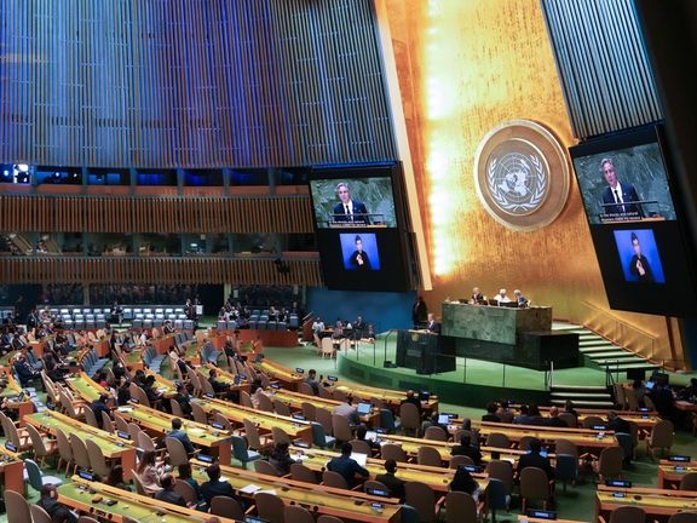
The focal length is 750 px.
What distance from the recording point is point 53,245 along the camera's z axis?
96.4 feet

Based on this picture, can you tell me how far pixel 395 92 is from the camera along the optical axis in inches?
956

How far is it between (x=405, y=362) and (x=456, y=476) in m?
10.3

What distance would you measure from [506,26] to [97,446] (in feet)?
52.0

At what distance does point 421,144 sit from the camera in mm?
24419

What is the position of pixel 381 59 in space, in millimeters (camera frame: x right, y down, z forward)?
(1064, -6486, 24353)

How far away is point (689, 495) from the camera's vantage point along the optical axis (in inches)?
299

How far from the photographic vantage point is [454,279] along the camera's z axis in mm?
23575

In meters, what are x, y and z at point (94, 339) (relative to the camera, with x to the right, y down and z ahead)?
(-7.35, 2.26, 21.51)

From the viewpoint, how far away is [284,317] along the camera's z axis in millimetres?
27136

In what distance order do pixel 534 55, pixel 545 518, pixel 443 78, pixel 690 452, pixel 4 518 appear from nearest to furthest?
1. pixel 545 518
2. pixel 4 518
3. pixel 690 452
4. pixel 534 55
5. pixel 443 78

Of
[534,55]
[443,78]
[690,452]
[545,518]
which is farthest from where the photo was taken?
[443,78]

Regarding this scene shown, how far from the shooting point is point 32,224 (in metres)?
28.0

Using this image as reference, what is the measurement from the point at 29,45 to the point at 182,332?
40.1 ft

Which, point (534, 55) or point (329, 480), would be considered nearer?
point (329, 480)

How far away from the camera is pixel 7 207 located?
27.7 meters

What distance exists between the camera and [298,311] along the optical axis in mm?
28954

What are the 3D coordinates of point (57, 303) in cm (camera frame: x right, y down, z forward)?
(-1182, 170, 3006)

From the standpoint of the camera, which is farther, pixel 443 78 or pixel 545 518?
pixel 443 78

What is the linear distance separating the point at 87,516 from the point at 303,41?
861 inches

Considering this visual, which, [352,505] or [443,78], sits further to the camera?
[443,78]

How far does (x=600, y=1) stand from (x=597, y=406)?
8.10 meters

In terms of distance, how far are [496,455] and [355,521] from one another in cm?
307
